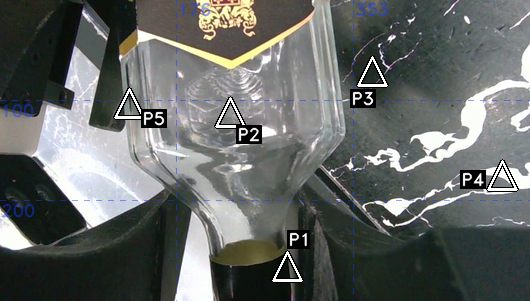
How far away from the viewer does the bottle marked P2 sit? 3.6 inches
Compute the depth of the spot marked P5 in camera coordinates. 3.7 inches
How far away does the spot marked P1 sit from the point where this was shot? 4.6 inches
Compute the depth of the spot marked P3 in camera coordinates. 7.7 inches
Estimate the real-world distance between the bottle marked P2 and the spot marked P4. 7.2 inches
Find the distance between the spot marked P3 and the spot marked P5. 6.0 inches
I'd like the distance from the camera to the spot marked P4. 7.5 inches
